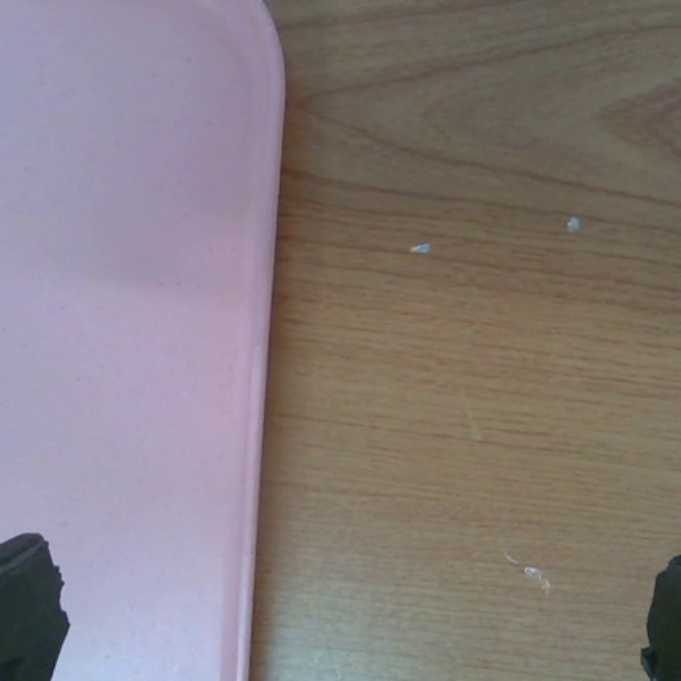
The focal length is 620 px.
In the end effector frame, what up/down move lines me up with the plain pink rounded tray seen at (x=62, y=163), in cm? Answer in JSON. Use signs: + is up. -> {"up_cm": 5.1}
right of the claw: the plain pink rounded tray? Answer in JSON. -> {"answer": false}
